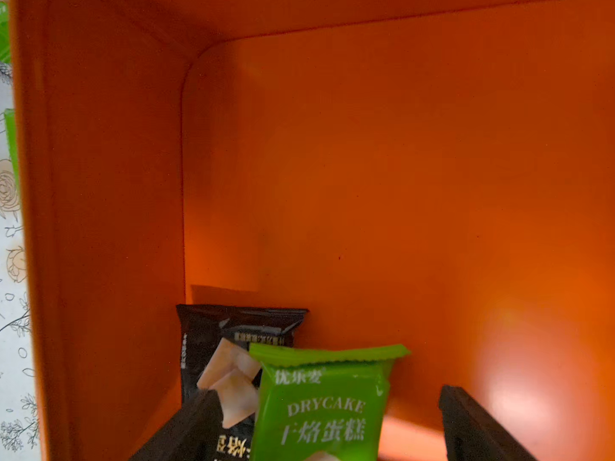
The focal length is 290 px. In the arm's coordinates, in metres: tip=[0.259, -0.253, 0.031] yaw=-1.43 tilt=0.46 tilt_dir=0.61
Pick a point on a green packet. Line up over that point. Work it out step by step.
Green packet: at (322, 414)
Going straight down, the gripper lands at: (324, 400)
Error right in the picture ≈ 0.001 m
Error up in the picture ≈ -0.003 m
Picture right, in the arm's axes = (cos(yaw), sin(yaw)) = (cos(-1.43), sin(-1.43)) = (0.140, -0.990)
Picture up, in the arm's axes = (-sin(yaw), cos(yaw)) = (0.990, 0.140)
Move = error right × picture right + error up × picture up = 0.001 × (0.140, -0.990) + (-0.003) × (0.990, 0.140) = (-0.003, -0.001) m
Target = tip + move = (0.259, -0.253) + (-0.003, -0.001) = (0.256, -0.254) m
Length of the move = √((-0.003)² + (-0.001)²) = 0.003 m
Already lined up (within 0.02 m)? 0.003 < 0.02, so yes
